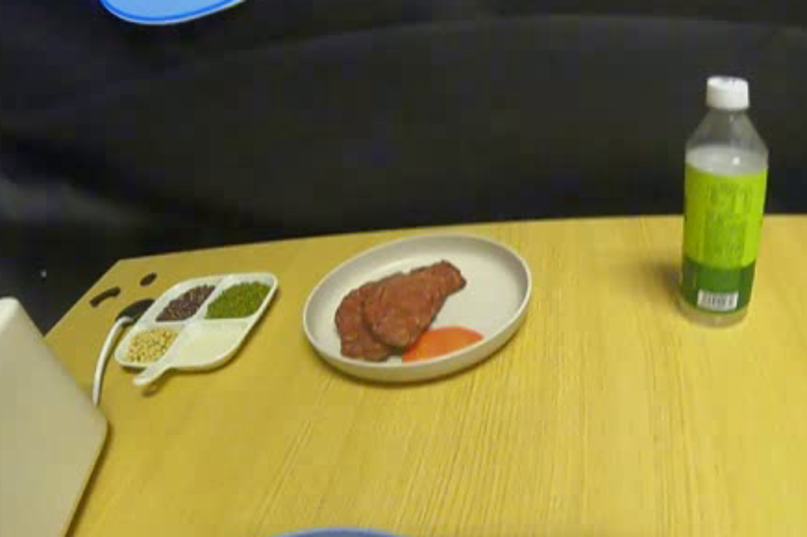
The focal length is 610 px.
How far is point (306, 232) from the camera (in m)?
0.760
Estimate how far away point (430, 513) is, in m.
0.362
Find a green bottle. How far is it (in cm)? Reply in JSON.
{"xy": [722, 149], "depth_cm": 36.1}
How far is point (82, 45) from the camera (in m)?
0.584
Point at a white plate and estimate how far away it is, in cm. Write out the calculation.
Pixel: (484, 306)
Endpoints: (304, 331), (529, 286)
Size in the image = √((529 − 304)² + (331 − 286)²) = 229 px
Real size ≈ 20.5 cm
Depth = focal length × real size ÷ size in the image = 610 × 20.5 ÷ 229 = 54.6 cm
